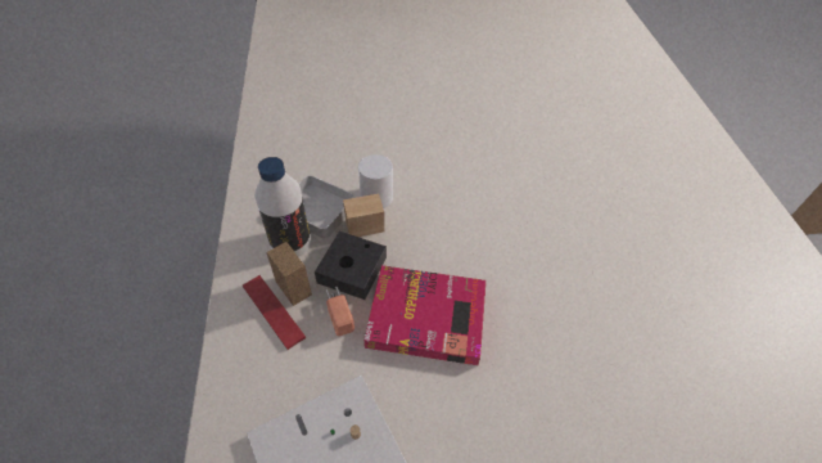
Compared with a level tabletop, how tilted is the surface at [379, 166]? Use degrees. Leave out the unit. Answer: 0
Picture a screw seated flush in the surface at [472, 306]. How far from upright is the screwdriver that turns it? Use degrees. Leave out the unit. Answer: 0
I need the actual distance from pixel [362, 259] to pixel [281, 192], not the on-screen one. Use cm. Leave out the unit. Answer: 13.5
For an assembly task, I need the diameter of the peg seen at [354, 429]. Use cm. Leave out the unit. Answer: 1.1
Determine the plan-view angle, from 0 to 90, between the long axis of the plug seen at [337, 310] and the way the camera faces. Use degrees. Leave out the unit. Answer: 23
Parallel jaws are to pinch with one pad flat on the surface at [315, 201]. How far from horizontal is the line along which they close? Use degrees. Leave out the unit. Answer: 90
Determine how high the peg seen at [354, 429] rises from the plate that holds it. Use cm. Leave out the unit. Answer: 1.5
